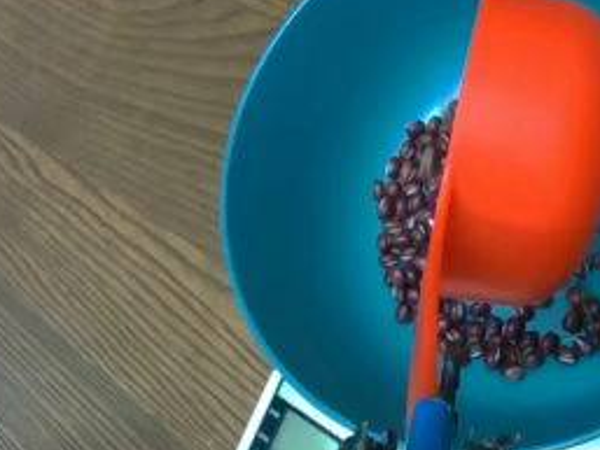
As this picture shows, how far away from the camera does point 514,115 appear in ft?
0.41

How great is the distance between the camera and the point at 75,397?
0.39m

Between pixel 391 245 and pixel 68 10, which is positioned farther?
pixel 68 10

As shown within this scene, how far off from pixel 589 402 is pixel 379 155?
12.0cm

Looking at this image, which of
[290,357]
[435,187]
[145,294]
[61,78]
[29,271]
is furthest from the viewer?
[61,78]

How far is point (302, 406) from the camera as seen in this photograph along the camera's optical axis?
0.30m

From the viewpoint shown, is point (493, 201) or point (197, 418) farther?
point (197, 418)

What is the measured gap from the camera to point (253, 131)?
253 mm

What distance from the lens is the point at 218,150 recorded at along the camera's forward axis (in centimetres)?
39.3

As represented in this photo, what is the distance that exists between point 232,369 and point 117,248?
3.89 inches

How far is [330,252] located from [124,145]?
0.641 ft

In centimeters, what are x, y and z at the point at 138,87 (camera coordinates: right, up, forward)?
(-8.5, 7.6, 43.7)

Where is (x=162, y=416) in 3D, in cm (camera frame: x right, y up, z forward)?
(-5.9, -8.6, 36.2)

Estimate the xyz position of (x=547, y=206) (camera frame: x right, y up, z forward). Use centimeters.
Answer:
(4.2, 0.3, 12.5)

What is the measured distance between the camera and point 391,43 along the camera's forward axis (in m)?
0.27

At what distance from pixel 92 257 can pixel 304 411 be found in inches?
6.51

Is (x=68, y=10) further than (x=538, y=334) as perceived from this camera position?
Yes

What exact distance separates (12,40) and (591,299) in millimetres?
409

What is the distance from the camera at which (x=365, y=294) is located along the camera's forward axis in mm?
268

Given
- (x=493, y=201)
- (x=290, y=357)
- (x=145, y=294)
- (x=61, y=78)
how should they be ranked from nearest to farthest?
(x=493, y=201), (x=290, y=357), (x=145, y=294), (x=61, y=78)

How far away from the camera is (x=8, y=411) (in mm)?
413

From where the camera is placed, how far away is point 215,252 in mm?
374

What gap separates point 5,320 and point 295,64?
0.25 m
